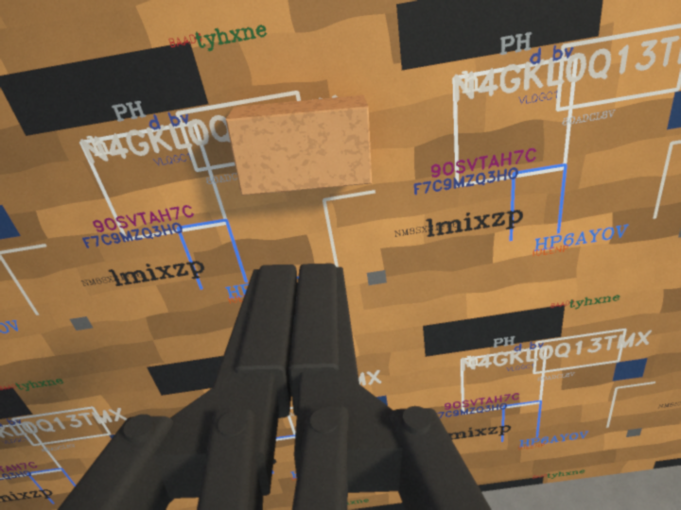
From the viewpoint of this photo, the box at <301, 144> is 22 centimetres away.
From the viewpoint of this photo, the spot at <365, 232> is 27 centimetres away.
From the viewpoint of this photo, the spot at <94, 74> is 22 centimetres away.
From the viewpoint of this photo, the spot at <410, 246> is 28 centimetres away.
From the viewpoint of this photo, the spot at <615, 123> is 25 centimetres away.
